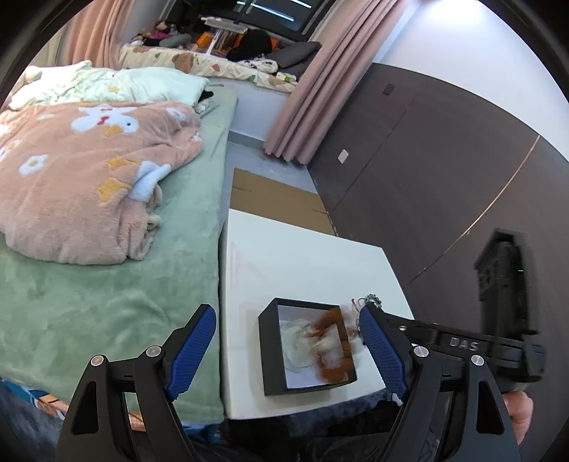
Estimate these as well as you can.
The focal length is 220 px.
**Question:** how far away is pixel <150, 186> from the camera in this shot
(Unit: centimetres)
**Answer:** Approx. 29.2 cm.

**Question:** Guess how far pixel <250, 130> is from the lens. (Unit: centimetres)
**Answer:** Approx. 159.6 cm.

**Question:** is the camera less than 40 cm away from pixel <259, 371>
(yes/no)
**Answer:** Yes.

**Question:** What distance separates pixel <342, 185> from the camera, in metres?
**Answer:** Approx. 1.384 m.

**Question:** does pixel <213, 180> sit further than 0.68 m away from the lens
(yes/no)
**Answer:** No.

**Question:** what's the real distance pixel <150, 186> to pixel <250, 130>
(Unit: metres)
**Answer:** Approx. 1.562 m.

